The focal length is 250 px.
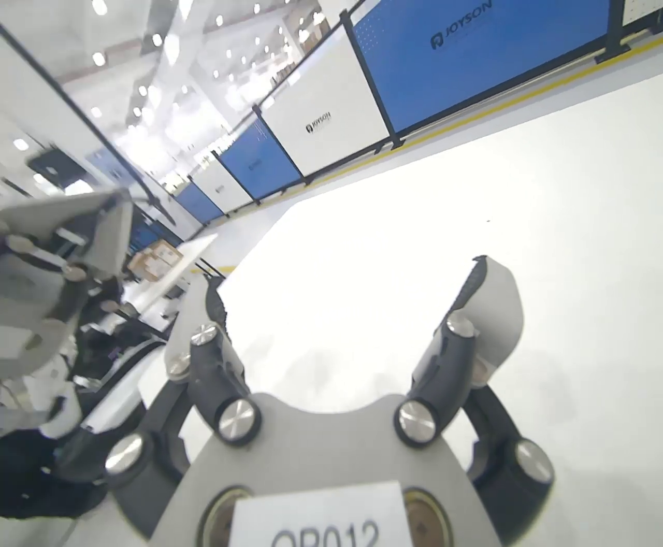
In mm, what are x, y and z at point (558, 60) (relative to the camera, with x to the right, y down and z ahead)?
(1436, -1309, 1506)

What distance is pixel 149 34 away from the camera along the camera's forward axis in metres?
4.53

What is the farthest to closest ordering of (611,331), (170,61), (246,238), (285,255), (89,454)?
(170,61) > (246,238) > (89,454) > (285,255) > (611,331)

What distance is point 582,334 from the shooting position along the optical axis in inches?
6.03

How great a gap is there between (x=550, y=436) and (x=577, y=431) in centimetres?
1.3

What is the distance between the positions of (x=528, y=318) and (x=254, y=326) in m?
0.34

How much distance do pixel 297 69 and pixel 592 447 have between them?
281.1 centimetres

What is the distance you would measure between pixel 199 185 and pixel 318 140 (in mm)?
2560

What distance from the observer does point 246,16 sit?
5.00 m

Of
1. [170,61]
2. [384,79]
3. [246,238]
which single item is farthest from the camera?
[170,61]

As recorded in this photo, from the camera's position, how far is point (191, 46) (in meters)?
4.76

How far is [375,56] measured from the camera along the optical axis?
6.115ft

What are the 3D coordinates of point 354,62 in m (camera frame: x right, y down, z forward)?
(0.150, -1.670, 1.947)

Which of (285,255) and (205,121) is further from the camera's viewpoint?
(205,121)

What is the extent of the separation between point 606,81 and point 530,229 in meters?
1.96

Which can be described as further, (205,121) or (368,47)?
(205,121)

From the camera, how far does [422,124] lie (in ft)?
6.92

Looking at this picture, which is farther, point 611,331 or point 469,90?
point 469,90

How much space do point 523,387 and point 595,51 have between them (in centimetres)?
237.1

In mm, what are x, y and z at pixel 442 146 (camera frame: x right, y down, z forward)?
(812, -876, 1775)

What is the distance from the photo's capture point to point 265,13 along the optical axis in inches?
202.47

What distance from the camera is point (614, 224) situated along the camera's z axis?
188 millimetres

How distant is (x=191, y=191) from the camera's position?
417.3 centimetres
